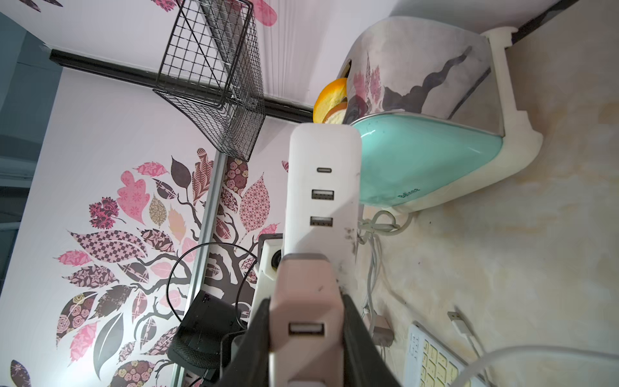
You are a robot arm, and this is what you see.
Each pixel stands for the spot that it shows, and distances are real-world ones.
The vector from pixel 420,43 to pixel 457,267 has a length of 270 mm.
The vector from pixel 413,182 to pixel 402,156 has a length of 65 mm.
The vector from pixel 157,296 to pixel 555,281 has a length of 792 mm.
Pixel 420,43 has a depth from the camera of 251 mm.
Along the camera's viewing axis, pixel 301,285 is 82 mm out.
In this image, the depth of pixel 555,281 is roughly 192 mm.
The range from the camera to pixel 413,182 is 303 mm.
